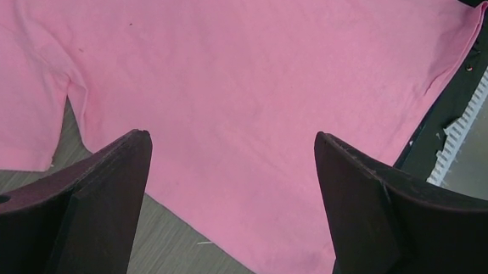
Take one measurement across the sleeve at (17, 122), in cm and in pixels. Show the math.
Actual span: about 13.7 cm
Endpoints: (17, 36), (17, 170)
Span in pixels = 170 - 36 = 134 px
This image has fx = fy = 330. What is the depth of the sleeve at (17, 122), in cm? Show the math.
Distance from the camera = focal length * actual span / span in pixels = 330 * 13.7 / 134 = 33.7 cm
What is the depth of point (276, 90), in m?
0.409
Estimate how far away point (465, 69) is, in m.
0.479
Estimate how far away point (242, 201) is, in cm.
38.7
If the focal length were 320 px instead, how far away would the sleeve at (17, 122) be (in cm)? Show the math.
Distance from the camera = focal length * actual span / span in pixels = 320 * 13.7 / 134 = 32.7 cm
